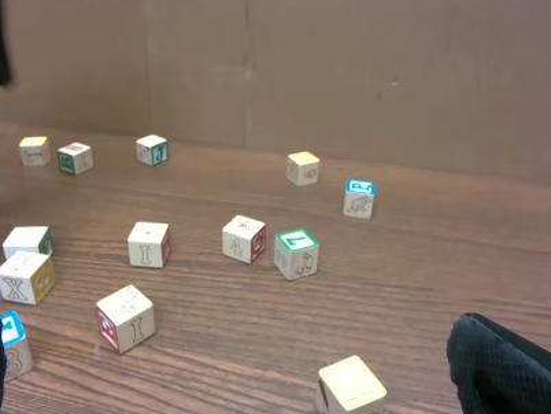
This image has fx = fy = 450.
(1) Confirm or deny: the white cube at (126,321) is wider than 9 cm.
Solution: No
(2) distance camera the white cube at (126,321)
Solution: ~30.7 cm
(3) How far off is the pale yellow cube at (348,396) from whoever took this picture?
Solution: ~25.1 cm
